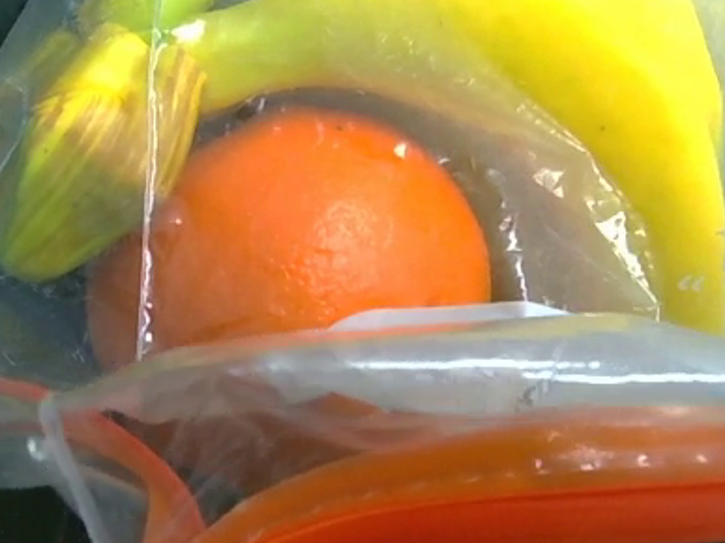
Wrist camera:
The camera sees the banana located at <454, 6> at a depth of 0.12 m.
From the end effector fingertips to the bulging bag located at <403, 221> it is 0.05 m.
Horizontally, the banana located at <454, 6> is offset from the gripper to the right.
